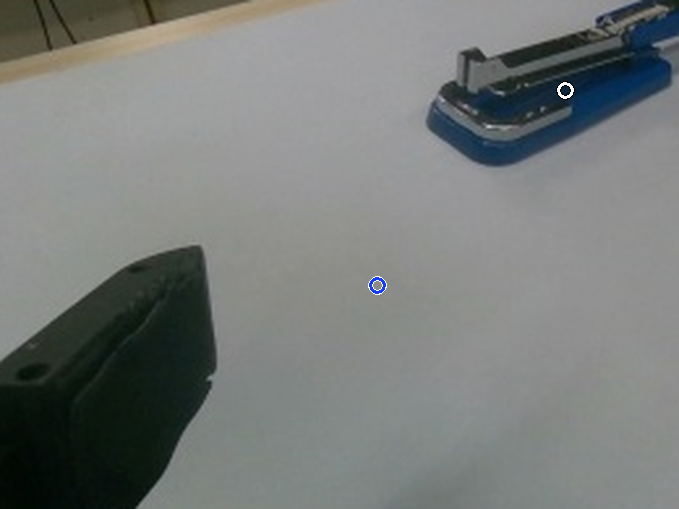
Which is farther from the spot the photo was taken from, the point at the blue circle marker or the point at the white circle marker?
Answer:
The point at the white circle marker
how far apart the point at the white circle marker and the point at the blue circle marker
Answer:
144 mm
